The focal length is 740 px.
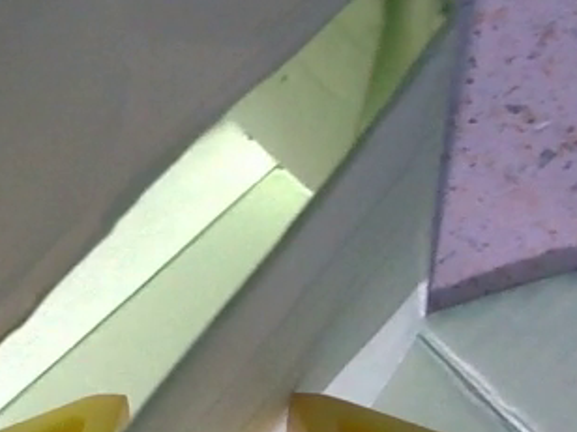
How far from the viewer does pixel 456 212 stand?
0.490ft

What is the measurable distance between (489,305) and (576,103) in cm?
4.6

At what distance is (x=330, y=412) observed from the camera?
0.282 ft

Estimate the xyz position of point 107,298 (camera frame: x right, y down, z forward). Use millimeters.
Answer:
(-38, 17, 151)

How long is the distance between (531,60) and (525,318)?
0.06 metres

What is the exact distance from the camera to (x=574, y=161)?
15.0 centimetres

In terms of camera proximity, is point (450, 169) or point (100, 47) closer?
point (100, 47)

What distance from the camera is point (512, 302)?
14.2 centimetres

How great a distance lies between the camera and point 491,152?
0.15m

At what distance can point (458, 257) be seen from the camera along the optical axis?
0.15 meters

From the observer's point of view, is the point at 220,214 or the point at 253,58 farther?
the point at 220,214

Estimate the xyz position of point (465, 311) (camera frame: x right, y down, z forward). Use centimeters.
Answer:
(3.2, 1.7, 14.3)

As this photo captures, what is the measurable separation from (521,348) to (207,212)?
0.07 meters

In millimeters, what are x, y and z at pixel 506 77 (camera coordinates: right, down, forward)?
(45, -29, 158)

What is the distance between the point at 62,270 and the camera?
0.05 meters

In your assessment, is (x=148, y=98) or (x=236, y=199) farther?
(x=236, y=199)

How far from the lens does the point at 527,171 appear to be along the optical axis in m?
0.15

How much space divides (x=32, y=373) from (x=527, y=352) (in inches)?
3.76

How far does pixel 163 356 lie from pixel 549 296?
74 millimetres

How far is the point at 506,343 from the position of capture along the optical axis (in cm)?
14.0

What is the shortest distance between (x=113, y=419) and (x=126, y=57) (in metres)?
0.04
